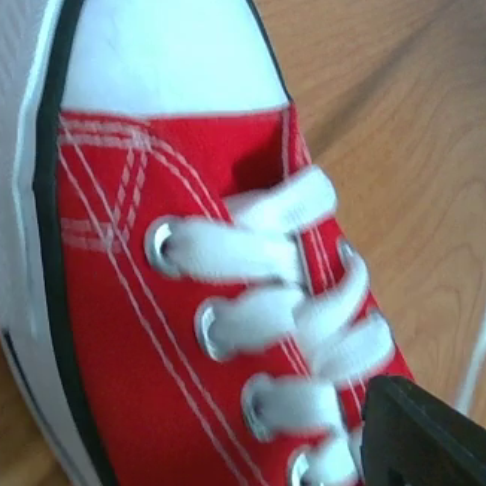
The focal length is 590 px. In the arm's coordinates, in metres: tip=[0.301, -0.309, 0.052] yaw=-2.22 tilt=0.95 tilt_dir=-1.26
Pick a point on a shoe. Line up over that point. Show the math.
Shoe: at (170, 278)
Where the gripper would land: (167, 412)
Error right in the picture ~ -0.003 m
Error up in the picture ~ 0.022 m
Picture right, in the arm's axes = (cos(yaw), sin(yaw)) = (cos(-2.22), sin(-2.22)) = (-0.605, -0.797)
Picture up, in the arm's axes = (-sin(yaw), cos(yaw)) = (0.797, -0.605)
Move = error right * picture right + error up * picture up = -0.003 * (-0.605, -0.797) + 0.022 * (0.797, -0.605) = (0.019, -0.011) m
Target = tip + move = (0.301, -0.309) + (0.019, -0.011) = (0.320, -0.320) m
Length of the move = sqrt(0.019**2 + (-0.011)**2) = 0.022 m
Lined up already (within 0.02 m)? 0.022 >= 0.02, so no
